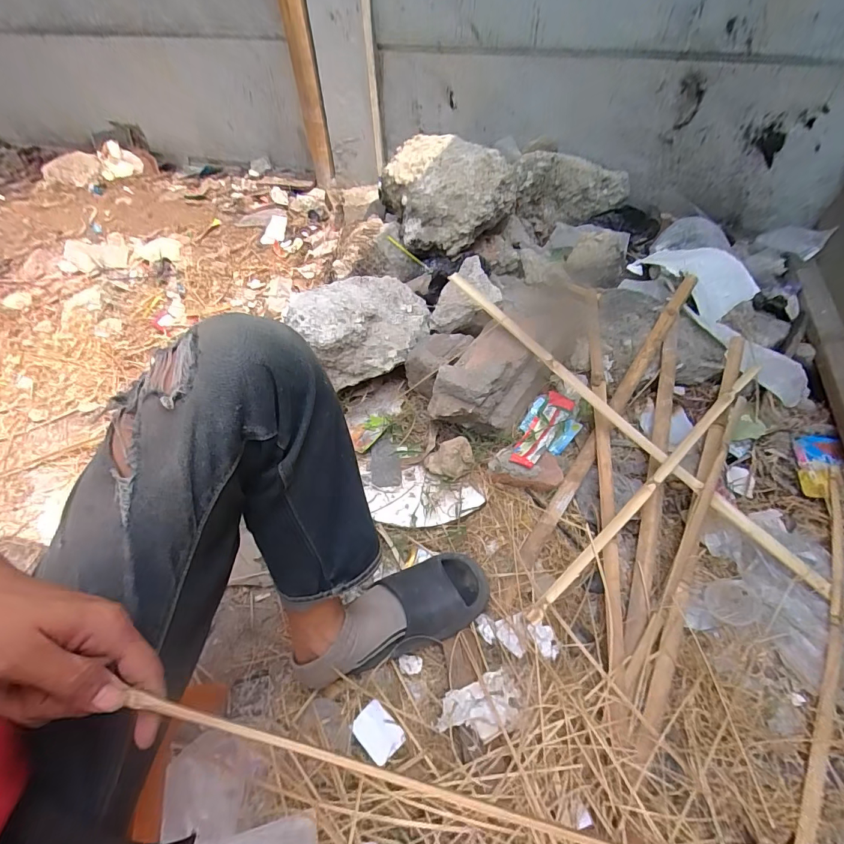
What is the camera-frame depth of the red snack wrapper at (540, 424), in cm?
85.2
